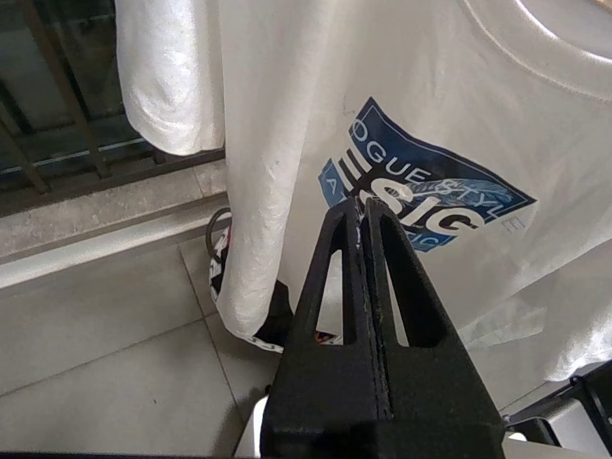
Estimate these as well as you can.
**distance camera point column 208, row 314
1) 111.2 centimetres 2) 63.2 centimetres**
1

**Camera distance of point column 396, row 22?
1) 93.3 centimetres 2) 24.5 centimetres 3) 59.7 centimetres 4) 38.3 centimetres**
2

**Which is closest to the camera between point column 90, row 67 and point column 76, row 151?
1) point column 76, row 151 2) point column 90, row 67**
2

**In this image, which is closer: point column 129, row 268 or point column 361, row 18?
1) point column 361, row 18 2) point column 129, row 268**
1

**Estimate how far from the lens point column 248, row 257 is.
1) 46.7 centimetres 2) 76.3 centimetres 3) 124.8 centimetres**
1

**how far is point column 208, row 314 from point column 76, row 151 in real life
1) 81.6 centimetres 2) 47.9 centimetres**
2

